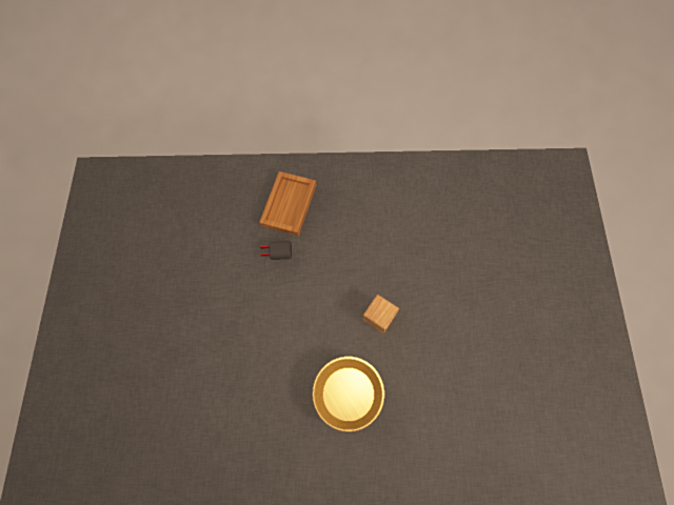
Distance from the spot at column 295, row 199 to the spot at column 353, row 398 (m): 0.32
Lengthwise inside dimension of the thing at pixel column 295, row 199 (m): 0.08
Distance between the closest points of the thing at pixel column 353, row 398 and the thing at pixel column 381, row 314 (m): 0.05
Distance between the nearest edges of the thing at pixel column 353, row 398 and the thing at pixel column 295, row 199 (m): 0.21
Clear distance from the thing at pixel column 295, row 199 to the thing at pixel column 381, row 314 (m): 0.16
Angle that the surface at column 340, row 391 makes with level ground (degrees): 0
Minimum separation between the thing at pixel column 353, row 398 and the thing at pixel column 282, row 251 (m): 0.17
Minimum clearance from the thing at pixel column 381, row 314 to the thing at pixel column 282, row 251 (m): 0.15
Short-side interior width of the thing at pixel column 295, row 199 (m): 0.05
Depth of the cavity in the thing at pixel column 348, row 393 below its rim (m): 0.03
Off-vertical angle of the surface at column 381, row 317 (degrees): 89
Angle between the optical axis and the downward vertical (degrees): 20
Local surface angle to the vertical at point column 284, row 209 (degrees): 90
